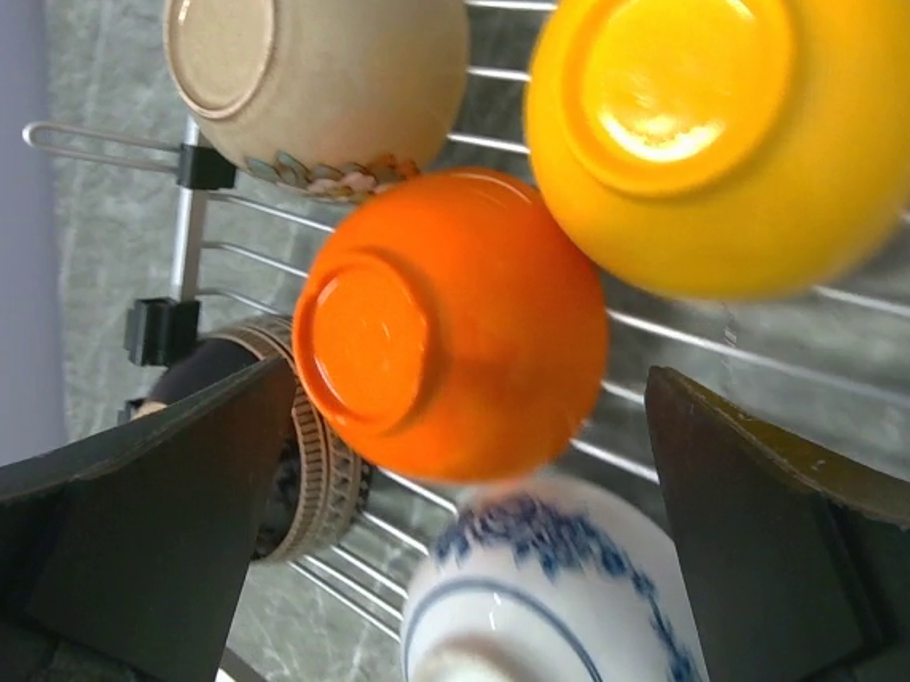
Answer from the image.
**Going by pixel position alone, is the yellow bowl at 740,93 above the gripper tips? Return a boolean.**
True.

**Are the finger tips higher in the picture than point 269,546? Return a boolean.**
True.

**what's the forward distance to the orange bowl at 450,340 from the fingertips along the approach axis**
Looks like 23 millimetres.

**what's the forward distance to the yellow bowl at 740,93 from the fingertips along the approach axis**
Looks like 31 millimetres.

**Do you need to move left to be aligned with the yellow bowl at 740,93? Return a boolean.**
false

